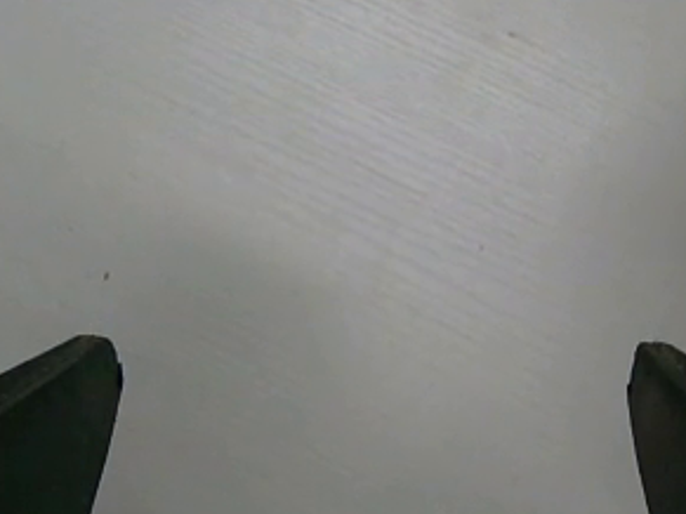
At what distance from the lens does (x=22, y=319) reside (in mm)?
340

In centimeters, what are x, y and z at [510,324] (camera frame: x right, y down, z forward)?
(6.7, 2.7, 36.5)

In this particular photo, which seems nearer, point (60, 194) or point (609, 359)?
point (60, 194)

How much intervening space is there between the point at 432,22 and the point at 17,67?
0.508 ft

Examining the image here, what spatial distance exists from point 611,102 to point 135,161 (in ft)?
0.619

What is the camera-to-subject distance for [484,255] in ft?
1.192

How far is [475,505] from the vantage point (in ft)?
1.194

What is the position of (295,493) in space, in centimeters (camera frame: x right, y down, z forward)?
(-1.8, 9.0, 35.4)

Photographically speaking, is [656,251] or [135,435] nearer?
[135,435]

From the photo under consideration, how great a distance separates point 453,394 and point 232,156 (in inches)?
4.94

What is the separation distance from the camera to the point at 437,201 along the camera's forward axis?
36.1 centimetres

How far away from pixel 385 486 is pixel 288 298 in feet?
0.271

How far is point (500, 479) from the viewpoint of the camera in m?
0.365

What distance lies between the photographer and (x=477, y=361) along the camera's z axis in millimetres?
364

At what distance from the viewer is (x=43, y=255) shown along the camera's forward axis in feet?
1.120

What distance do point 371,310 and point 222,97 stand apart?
98 millimetres

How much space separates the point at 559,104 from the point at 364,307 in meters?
0.113

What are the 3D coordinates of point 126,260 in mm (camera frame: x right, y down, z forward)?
(-79, 1, 345)

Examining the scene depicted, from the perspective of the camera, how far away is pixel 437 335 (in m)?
0.361

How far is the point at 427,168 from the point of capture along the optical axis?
360 millimetres
